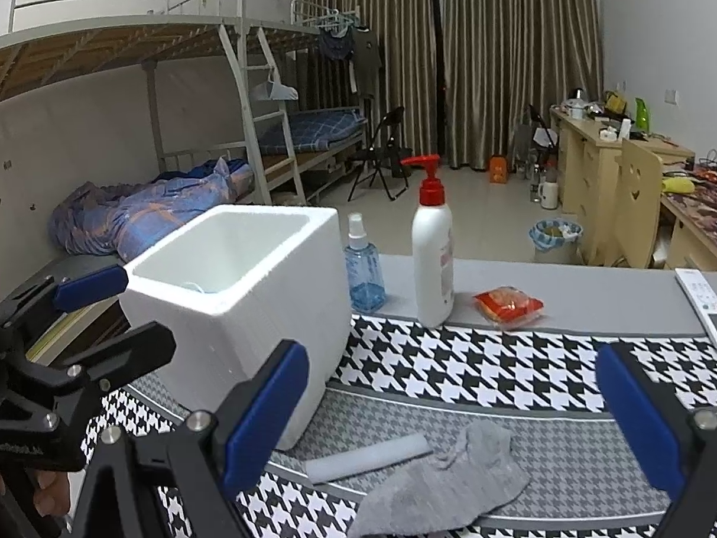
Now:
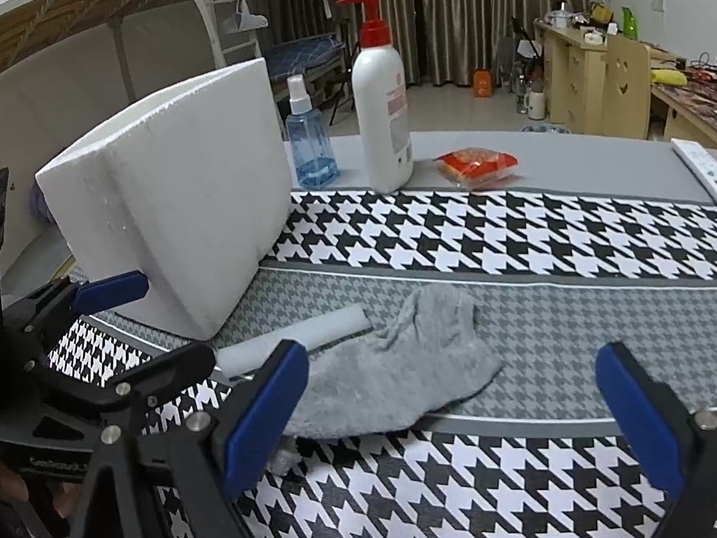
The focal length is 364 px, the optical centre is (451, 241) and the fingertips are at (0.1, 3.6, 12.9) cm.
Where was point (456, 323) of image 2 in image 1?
[497, 452]
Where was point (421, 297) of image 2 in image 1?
[471, 430]
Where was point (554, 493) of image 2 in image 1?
out of view
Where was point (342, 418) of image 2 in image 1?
[425, 522]
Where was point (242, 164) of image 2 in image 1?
[318, 308]
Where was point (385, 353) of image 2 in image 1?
[444, 471]
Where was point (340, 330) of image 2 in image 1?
[407, 452]
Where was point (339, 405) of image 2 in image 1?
[421, 513]
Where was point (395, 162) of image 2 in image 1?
[441, 303]
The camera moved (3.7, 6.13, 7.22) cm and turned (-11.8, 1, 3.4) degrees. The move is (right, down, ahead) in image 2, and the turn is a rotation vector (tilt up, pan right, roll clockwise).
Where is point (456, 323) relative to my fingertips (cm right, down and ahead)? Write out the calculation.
Same point in image 1: (497, 452)
Lens distortion: too large to triangulate
Depth ≈ 20.8 cm
Right of the camera = (x - centre x) * depth / focal length = (456 - 451) * 20.8 / 364 = 0.3 cm
Down from the camera = (y - centre y) * depth / focal length = (323 - 241) * 20.8 / 364 = 4.7 cm
Offset = (right, down, depth) - fingertips = (0.3, 4.7, 20.8) - (0.1, 3.6, 12.9) = (0.2, 1.1, 7.9) cm
Would the fingertips close on that exact spot? no
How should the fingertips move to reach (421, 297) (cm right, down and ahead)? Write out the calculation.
Same point in image 1: (471, 430)
Lens distortion: too large to triangulate
Depth ≈ 22.3 cm
Right of the camera = (x - centre x) * depth / focal length = (421 - 451) * 22.3 / 364 = -1.8 cm
Down from the camera = (y - centre y) * depth / focal length = (297 - 241) * 22.3 / 364 = 3.4 cm
Offset = (right, down, depth) - fingertips = (-1.8, 3.4, 22.3) - (0.1, 3.6, 12.9) = (-1.9, -0.2, 9.4) cm
Would the fingertips close on that exact spot? no
